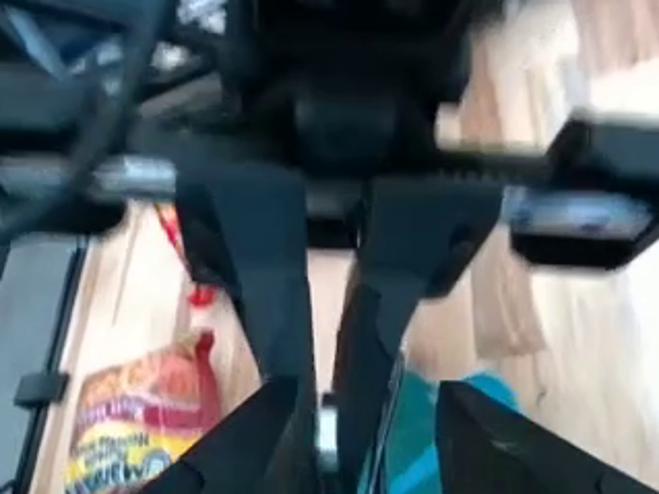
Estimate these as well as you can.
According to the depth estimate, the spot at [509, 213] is 7.0 inches from the camera.
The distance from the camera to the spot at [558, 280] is 15.4 inches.
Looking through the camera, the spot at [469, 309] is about 16.1 inches away.
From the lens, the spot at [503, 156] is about 7.0 inches away.
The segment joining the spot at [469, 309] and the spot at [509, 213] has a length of 9.5 inches.
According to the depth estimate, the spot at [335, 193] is 7.0 inches from the camera.
